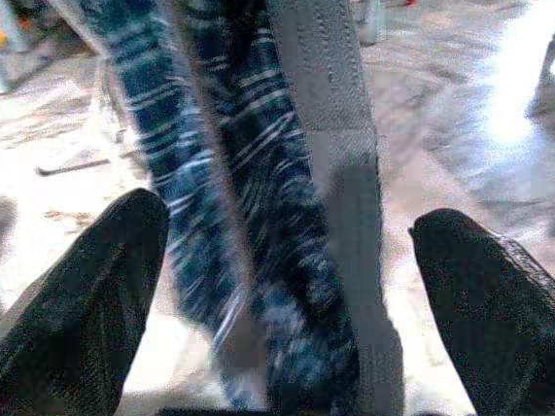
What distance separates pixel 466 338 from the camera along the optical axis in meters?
0.08

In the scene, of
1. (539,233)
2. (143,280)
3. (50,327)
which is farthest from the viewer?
(539,233)

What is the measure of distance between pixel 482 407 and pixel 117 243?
0.07 metres

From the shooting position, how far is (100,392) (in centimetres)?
6.5

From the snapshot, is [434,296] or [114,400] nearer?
[114,400]

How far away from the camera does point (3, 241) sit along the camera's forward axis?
3.255 feet

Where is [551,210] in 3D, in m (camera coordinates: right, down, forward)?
(0.694, 0.006, 1.024)

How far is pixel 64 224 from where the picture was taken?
1023mm

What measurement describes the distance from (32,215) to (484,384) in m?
1.20

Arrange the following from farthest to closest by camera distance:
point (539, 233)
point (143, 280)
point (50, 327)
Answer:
1. point (539, 233)
2. point (143, 280)
3. point (50, 327)

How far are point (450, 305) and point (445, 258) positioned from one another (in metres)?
0.01

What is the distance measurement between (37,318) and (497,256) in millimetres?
79

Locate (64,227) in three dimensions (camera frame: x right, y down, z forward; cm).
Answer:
(-55.4, 5.2, 101.6)

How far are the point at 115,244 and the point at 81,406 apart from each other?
0.088 feet

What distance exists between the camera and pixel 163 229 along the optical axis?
0.10 meters

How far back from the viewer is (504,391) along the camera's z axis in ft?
0.22

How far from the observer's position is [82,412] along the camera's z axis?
2.42 inches

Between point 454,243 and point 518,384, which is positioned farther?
point 454,243

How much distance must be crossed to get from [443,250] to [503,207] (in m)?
1.09

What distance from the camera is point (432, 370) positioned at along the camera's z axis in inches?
31.53

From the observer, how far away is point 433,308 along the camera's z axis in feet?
0.31

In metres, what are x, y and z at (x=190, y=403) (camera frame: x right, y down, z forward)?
(-0.171, 0.383, 0.770)
